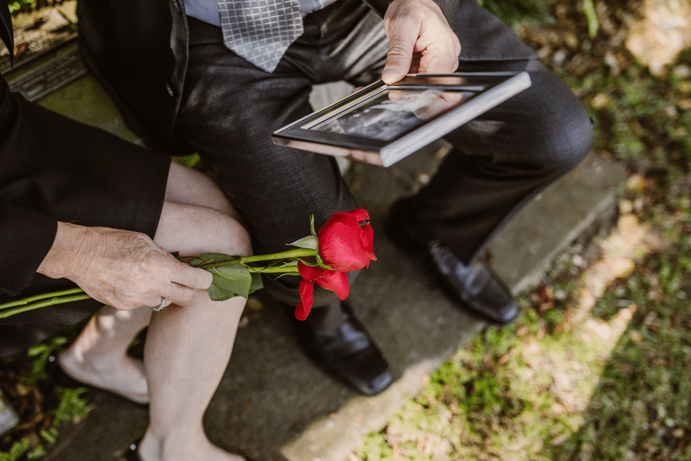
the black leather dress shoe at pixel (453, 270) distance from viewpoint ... 69.8 centimetres
